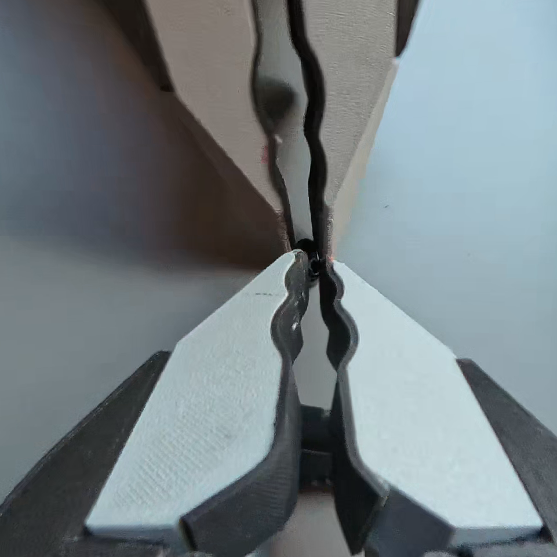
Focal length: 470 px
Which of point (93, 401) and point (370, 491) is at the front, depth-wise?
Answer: point (370, 491)
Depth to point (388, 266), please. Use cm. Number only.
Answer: 16.3
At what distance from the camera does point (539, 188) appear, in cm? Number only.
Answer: 16.6
